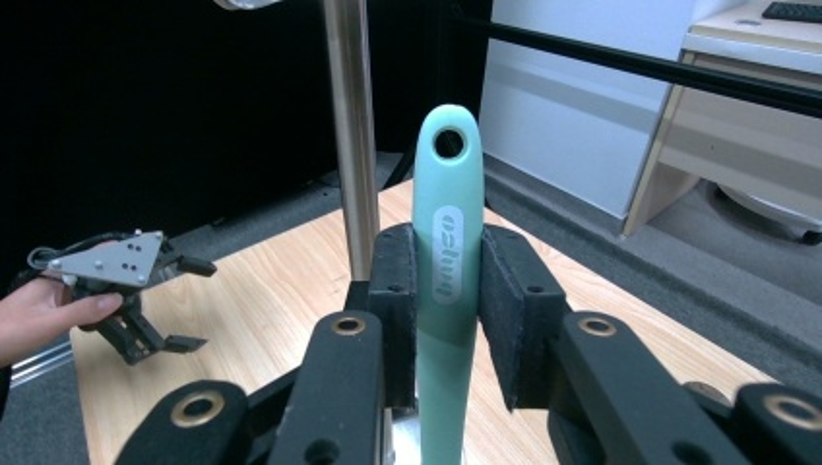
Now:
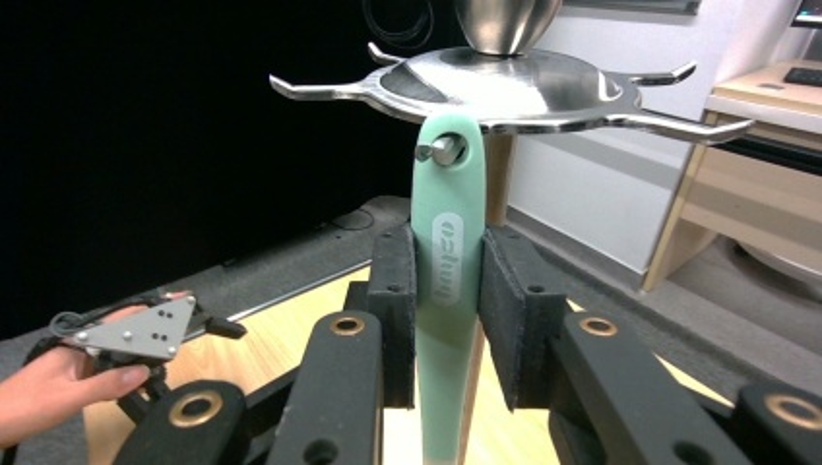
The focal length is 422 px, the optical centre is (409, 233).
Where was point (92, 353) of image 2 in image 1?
[68, 282]
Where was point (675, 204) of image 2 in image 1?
[653, 148]
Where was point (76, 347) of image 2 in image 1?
[53, 278]
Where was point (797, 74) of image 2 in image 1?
[776, 9]
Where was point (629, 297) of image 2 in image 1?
[609, 242]
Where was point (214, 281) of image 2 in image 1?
[204, 241]
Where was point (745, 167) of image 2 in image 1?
[720, 107]
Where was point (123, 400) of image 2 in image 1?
[102, 327]
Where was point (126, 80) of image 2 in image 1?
[95, 37]
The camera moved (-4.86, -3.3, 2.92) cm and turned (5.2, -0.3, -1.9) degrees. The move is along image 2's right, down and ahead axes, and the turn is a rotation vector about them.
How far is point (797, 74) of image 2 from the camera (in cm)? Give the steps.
Match in image 1: (776, 9)
Lens distortion: small
Corrected for the turn = (776, 9) rotated by (-5.2, 0.3, 1.9) degrees = (771, 67)
Parallax in x = 771 - 797 = -26 px
Pixels from centre = 771 - 409 = 362 px
Depth = (focal length × move right - pixels from centre × move ahead) / parallax = (422 × (-4.86) - 362 × 2.92) / (-26) = (-2050.92 - 1057.04) / (-26) = -3107.96 / (-26) = 119.5 cm
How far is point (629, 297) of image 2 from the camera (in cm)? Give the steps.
Match in image 1: (609, 242)
Lens distortion: small
Corrected for the turn = (609, 242) rotated by (-5.2, 0.3, 1.9) degrees = (612, 287)
Parallax in x = 612 - 629 = -17 px
Pixels from centre = 612 - 409 = 203 px
Depth = (focal length × move right - pixels from centre × move ahead) / parallax = (422 × (-4.86) - 203 × 2.92) / (-17) = (-2050.92 - 592.76) / (-17) = -2643.68 / (-17) = 155.5 cm
